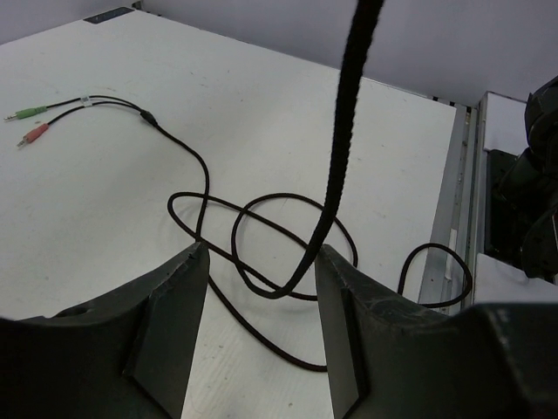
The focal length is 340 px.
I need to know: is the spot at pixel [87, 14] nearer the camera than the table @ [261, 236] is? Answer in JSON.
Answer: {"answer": false}
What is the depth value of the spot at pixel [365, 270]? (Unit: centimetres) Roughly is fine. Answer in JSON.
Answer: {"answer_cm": 32}
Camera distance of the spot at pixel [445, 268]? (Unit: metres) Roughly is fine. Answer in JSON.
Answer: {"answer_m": 0.34}
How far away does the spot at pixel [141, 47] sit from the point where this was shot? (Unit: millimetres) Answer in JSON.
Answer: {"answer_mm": 592}
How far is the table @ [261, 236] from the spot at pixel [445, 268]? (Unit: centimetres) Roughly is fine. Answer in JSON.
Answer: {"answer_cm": 19}
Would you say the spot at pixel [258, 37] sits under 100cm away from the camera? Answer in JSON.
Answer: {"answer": true}
